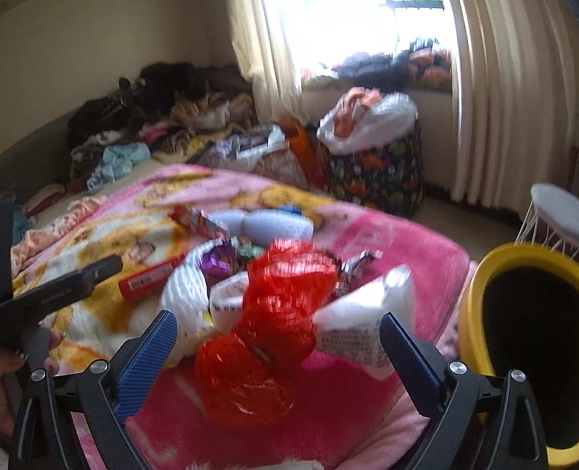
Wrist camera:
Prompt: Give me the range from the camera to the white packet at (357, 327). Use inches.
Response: Roughly 5.7 inches

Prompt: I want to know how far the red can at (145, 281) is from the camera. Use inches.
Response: Roughly 9.6 inches

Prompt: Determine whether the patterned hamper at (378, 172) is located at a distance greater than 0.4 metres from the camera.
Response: Yes

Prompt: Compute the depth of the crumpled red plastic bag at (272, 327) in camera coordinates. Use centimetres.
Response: Roughly 13.9 centimetres

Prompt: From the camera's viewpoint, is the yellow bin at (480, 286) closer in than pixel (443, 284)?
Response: Yes

